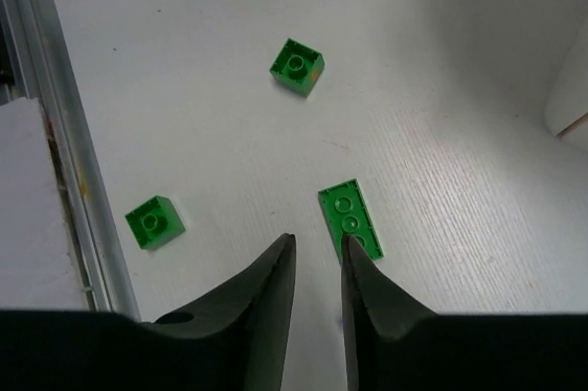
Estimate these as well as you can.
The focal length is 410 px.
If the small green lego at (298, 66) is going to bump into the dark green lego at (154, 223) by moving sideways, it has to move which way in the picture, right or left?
left
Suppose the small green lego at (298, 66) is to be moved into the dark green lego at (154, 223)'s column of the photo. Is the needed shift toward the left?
yes
